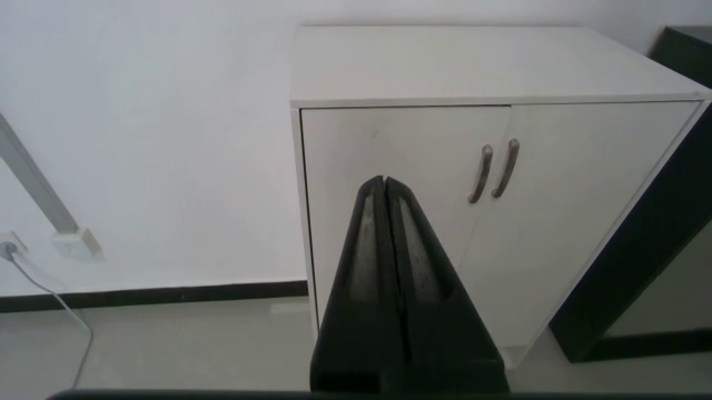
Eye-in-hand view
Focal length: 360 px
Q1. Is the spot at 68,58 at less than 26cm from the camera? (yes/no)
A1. No.

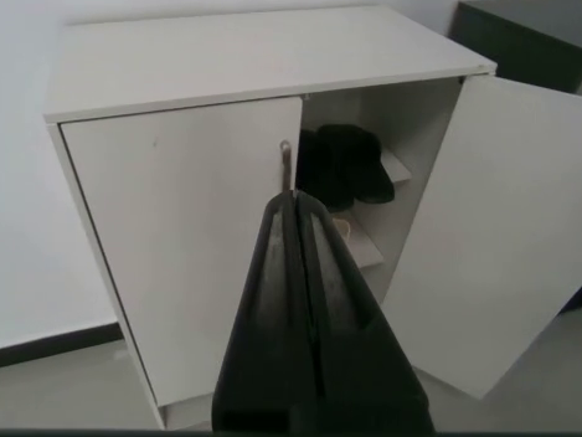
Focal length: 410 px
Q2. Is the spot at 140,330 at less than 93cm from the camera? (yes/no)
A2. Yes.

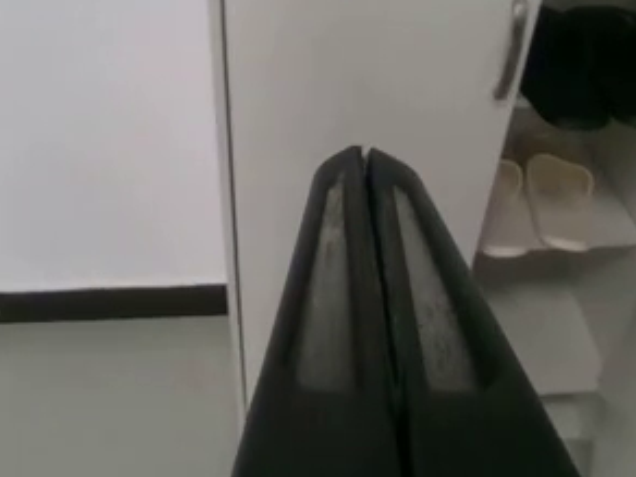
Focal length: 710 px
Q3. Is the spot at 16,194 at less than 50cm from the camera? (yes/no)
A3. No.

